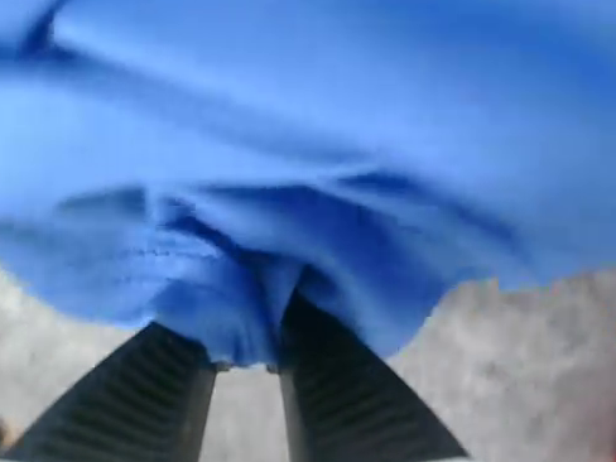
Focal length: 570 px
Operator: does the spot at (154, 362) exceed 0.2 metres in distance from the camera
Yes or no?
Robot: No.
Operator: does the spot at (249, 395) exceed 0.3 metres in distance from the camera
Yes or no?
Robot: No.
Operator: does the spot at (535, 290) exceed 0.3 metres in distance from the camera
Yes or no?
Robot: No.
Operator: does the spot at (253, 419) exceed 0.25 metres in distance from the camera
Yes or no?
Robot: No.
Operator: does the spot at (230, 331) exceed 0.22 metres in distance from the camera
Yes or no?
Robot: No.
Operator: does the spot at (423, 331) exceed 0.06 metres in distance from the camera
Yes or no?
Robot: Yes.
